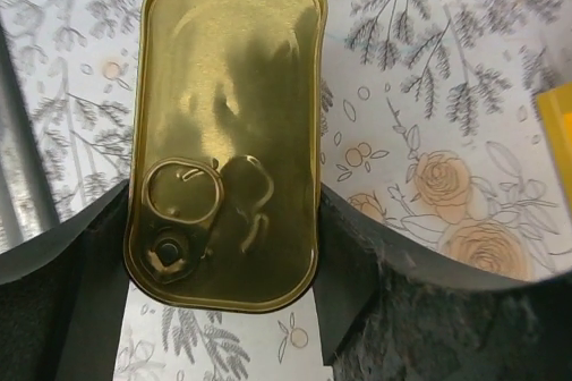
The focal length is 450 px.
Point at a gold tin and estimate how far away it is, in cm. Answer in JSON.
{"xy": [225, 185], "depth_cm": 12.3}
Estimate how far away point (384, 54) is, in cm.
22.0
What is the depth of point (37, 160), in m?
0.228
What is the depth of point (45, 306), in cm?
7.2
